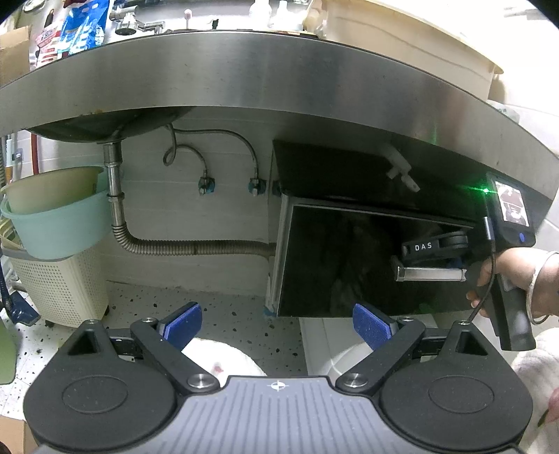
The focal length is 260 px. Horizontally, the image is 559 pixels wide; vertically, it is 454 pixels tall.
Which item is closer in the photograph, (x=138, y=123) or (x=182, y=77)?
(x=182, y=77)

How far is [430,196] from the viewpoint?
409 millimetres

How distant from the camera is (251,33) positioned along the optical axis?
0.565ft

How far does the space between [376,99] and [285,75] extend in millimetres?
89

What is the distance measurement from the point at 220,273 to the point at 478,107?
951mm

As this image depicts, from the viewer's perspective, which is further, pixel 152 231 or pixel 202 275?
pixel 202 275

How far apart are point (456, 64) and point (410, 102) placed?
0.347 meters

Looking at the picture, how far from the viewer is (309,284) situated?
415 millimetres

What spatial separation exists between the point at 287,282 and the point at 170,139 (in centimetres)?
58.1

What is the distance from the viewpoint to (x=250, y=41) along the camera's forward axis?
0.177m

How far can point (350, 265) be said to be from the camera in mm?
399

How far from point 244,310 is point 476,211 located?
834mm

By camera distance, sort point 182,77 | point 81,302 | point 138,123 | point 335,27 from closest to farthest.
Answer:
point 182,77 → point 335,27 → point 138,123 → point 81,302

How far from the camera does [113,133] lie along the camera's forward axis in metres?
0.406

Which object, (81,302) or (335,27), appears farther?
(81,302)

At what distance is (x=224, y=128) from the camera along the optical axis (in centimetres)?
69.8

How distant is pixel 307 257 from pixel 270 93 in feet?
0.811

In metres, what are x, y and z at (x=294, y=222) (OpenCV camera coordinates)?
(0.024, -0.027, 0.362)

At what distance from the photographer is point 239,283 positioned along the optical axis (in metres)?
1.014

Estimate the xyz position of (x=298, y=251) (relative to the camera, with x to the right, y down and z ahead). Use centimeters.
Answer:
(3.1, 1.3, 38.5)

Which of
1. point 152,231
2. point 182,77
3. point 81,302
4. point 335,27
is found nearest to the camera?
point 182,77

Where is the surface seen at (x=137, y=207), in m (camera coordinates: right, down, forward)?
(-0.485, -0.119, 0.800)

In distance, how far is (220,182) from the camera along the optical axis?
30.94 inches
